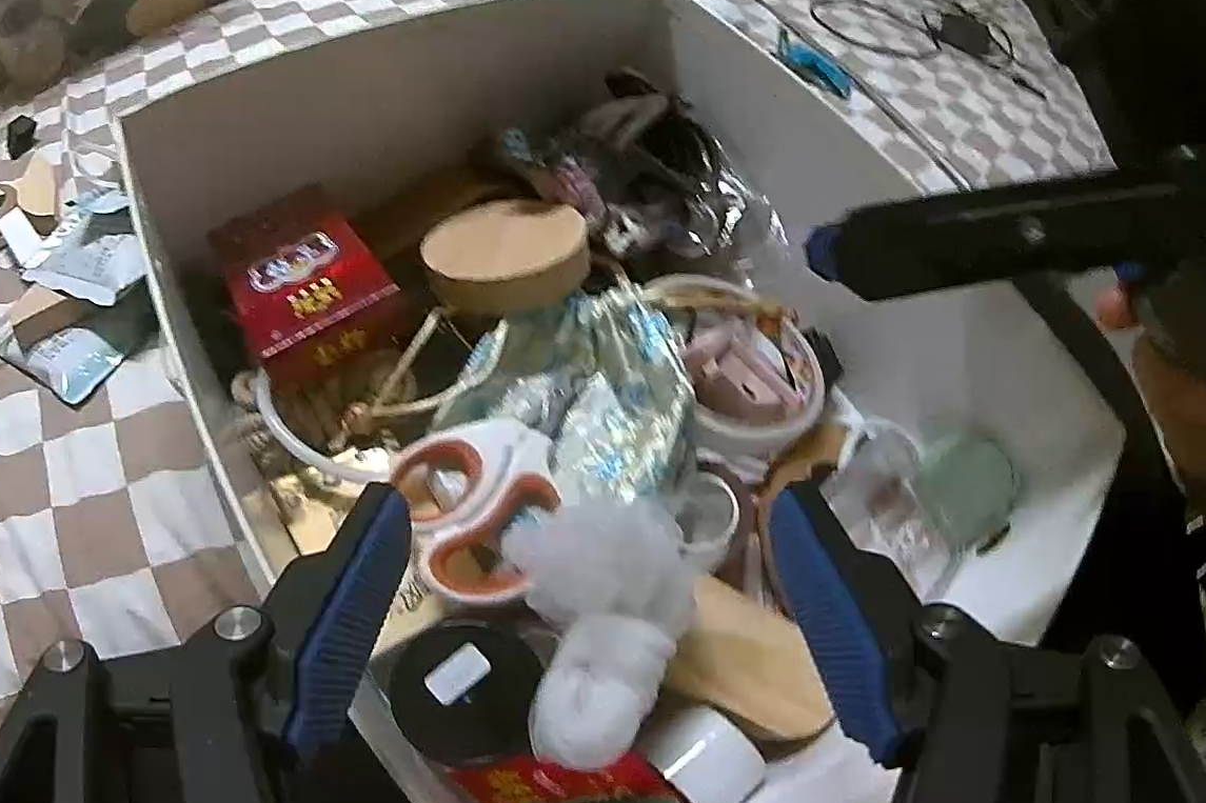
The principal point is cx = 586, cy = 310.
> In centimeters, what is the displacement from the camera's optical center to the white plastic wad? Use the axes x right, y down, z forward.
0.8, 7.1, 16.7
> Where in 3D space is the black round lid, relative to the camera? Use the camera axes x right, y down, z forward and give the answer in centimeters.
-3.6, 11.0, 17.2
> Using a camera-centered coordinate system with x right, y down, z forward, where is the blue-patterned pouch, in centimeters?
0.7, 2.2, 24.6
